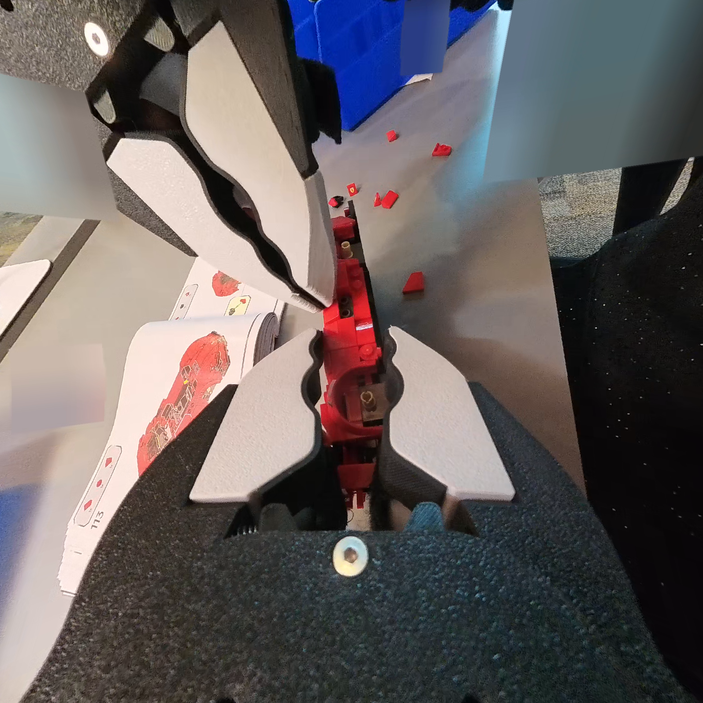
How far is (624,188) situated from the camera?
347 mm

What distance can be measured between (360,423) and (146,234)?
0.412m

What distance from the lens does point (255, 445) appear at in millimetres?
74

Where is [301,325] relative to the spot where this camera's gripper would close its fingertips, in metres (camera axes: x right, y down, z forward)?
(-0.040, -0.012, 0.089)

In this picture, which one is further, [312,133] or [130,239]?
[130,239]

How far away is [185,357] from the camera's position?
228 mm

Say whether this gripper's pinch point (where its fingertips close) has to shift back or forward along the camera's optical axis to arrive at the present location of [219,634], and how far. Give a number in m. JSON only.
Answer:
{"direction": "back", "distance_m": 0.103}

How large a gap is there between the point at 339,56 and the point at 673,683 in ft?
1.331

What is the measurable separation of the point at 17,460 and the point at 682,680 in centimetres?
45.9

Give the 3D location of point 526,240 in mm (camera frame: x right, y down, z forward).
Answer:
(122, -78, 206)

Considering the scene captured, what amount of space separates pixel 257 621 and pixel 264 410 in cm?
4.8

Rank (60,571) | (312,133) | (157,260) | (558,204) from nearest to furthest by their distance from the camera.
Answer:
(312,133) → (60,571) → (157,260) → (558,204)

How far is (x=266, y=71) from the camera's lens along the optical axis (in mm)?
83

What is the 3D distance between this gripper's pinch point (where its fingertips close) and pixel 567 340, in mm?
146

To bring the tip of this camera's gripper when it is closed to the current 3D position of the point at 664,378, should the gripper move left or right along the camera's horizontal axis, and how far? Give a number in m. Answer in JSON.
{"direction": "right", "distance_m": 0.156}

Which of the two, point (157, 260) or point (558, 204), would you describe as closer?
point (157, 260)

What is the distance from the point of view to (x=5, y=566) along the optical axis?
0.704 ft

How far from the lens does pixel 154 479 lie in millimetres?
67

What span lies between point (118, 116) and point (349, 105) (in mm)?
298

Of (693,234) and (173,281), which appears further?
(173,281)

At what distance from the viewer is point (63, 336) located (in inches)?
13.02

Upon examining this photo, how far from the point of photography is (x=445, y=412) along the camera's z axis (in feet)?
0.271

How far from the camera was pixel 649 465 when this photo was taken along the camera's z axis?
137 millimetres

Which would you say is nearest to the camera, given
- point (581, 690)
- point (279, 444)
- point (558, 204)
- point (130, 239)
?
point (581, 690)

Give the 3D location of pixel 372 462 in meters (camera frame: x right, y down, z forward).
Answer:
(0.009, 0.045, 0.120)

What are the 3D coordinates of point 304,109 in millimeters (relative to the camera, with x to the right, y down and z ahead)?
(-14, -74, 91)

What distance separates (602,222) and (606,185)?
176 mm
